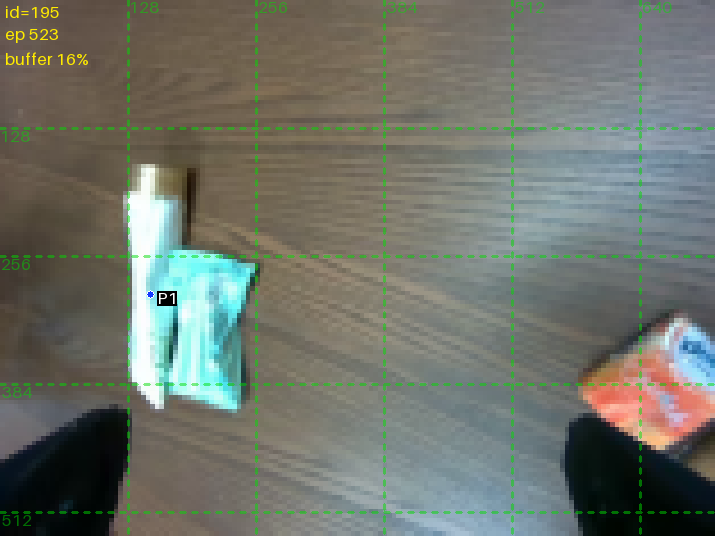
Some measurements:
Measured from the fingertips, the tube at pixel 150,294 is 0.37 m away.
